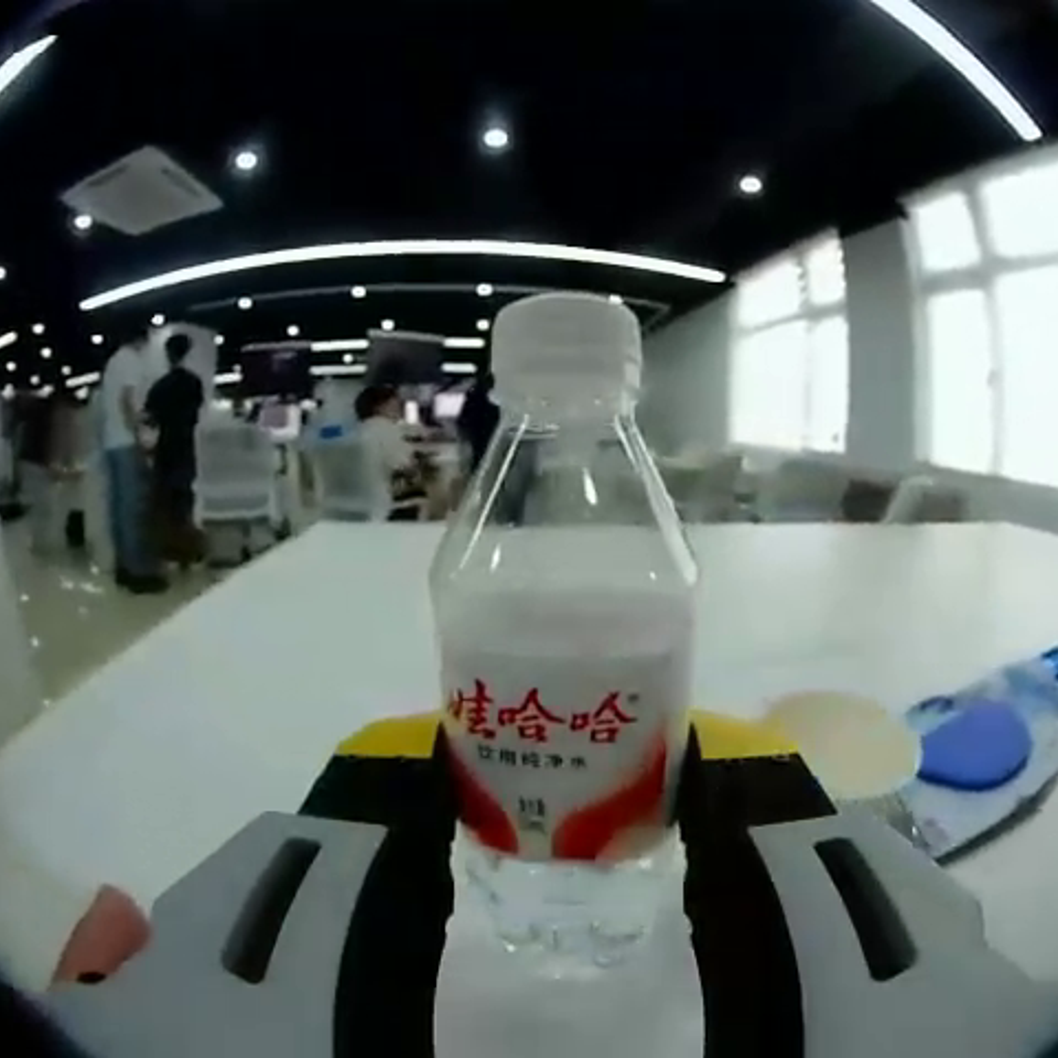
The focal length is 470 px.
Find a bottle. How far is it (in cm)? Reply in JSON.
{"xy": [565, 578], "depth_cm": 7.6}
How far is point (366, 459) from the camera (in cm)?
217.8
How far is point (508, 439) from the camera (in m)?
0.088
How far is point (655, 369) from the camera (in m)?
6.044
